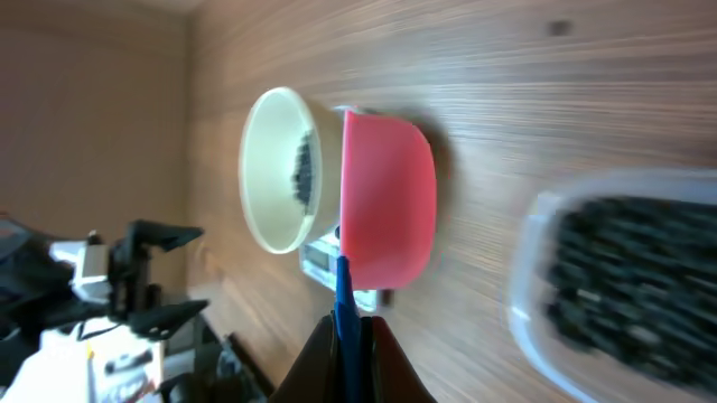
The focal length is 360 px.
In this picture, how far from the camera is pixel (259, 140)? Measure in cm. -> 43.2 centimeters
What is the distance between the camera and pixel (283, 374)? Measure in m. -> 0.612 meters
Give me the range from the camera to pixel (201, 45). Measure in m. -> 0.882 meters
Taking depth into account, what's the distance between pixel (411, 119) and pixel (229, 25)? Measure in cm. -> 56.0 centimeters
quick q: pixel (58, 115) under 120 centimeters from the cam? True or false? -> True
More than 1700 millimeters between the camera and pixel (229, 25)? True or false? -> False
